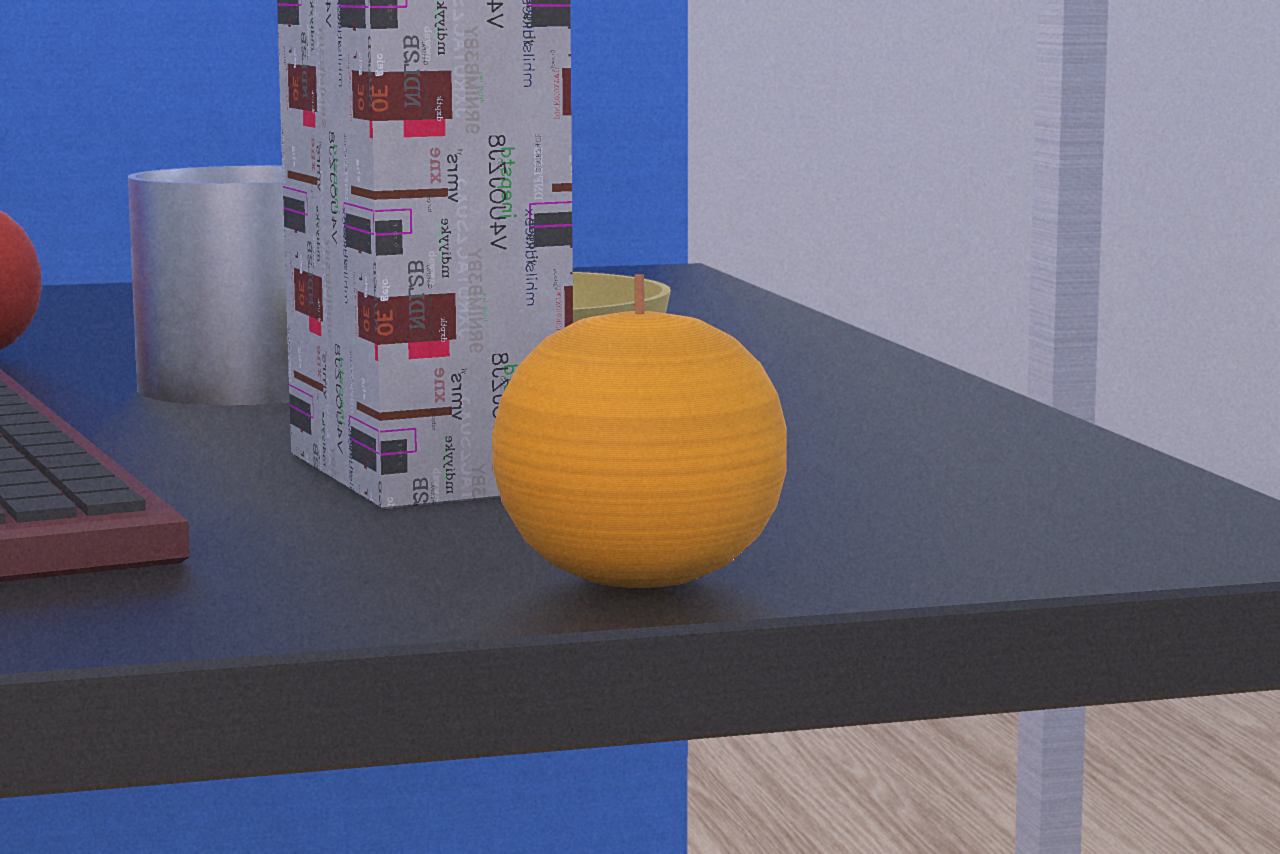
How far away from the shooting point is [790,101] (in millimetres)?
4244

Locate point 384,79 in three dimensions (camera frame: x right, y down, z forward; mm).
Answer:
(-75, -102, 699)

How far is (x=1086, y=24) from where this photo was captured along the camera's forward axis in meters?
2.015

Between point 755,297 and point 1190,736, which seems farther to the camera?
point 1190,736

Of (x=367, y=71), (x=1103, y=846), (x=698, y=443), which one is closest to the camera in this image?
(x=698, y=443)

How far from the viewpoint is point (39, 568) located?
638 millimetres

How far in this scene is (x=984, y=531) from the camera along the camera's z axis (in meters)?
0.691

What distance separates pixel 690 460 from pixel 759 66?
3.717 m

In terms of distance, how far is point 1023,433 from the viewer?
0.839 m

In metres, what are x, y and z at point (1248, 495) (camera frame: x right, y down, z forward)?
(0.188, 0.021, 0.738)

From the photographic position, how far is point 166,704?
56.1 centimetres

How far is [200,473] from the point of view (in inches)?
30.55

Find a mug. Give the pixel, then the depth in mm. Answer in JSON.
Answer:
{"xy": [209, 285], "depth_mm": 892}

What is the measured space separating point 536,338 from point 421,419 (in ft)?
0.144

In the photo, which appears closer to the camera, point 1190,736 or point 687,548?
point 687,548

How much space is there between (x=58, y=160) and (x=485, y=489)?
664 mm

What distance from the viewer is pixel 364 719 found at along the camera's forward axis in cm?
57.4

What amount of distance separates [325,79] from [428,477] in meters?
0.128
